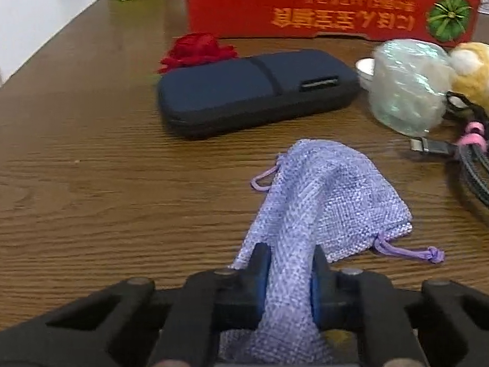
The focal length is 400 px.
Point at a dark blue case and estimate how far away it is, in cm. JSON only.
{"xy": [256, 92], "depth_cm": 25.0}
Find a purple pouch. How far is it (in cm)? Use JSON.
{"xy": [326, 198], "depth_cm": 17.4}
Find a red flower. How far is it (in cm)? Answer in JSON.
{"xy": [196, 50], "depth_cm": 28.5}
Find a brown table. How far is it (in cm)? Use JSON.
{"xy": [51, 206], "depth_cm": 19.2}
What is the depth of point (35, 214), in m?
0.186
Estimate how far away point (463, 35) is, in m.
0.419
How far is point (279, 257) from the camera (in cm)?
13.0
